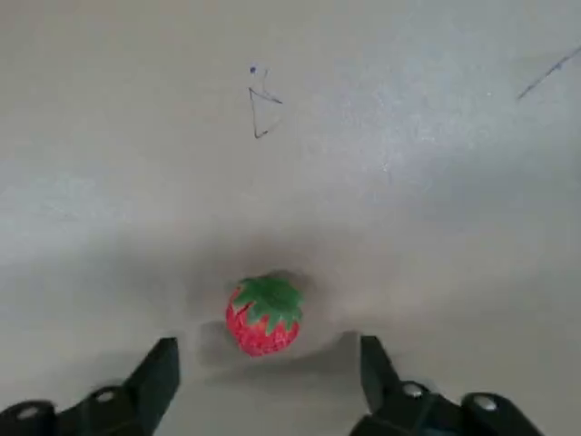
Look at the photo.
Q: How much space is there between your fingertips and the strawberry near column 263, row 312? Report lengths in millimetres.
A: 27
